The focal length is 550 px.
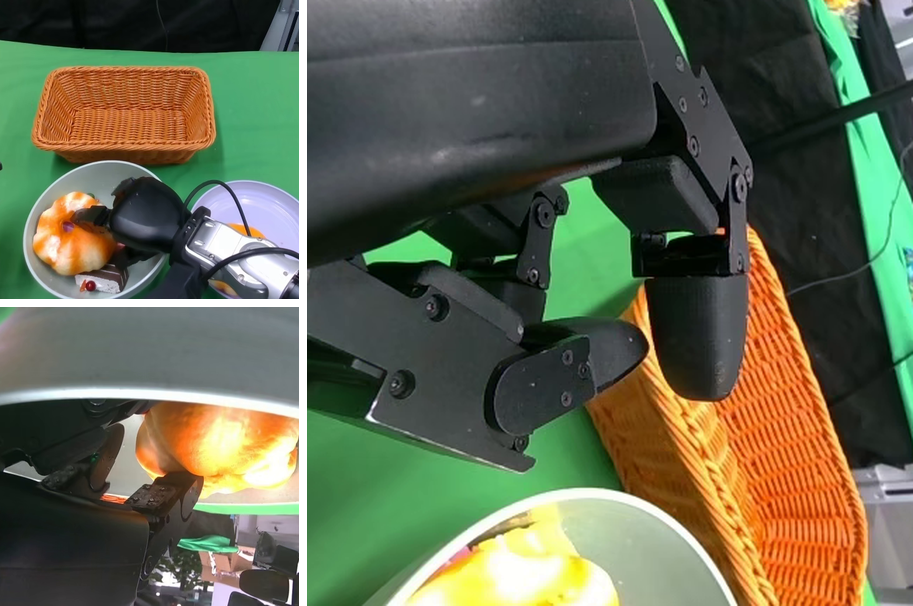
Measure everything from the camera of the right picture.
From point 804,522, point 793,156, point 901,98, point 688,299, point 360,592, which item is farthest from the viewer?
point 793,156

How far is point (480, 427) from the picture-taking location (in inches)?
3.79

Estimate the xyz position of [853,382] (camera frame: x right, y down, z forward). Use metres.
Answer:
(0.407, 0.135, 0.888)

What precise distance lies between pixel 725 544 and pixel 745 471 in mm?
178

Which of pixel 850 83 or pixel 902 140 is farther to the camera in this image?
pixel 902 140

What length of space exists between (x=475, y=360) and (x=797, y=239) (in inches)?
32.66

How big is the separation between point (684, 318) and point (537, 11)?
7.8 centimetres

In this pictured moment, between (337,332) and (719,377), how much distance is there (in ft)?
0.28

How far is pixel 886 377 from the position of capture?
0.86m

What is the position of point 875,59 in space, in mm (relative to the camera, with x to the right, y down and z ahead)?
(490, -450, 962)

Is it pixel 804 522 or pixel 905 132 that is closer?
pixel 804 522

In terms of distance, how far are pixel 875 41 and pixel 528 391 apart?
3.842ft

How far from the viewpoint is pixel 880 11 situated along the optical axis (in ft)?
3.60

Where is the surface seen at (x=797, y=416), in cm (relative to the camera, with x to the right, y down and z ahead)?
(14.9, 9.0, 42.8)

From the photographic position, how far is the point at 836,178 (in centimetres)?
79.0

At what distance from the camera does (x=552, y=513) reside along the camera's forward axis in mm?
215

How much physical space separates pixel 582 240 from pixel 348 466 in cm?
20.4

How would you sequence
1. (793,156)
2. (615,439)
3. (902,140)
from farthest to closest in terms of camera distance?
(902,140) → (793,156) → (615,439)

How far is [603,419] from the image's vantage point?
33.0 centimetres

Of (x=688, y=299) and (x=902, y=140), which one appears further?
(x=902, y=140)

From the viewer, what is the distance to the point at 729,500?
0.904 ft

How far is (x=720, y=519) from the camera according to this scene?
27.1 cm

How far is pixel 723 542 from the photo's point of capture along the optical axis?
10.84 inches
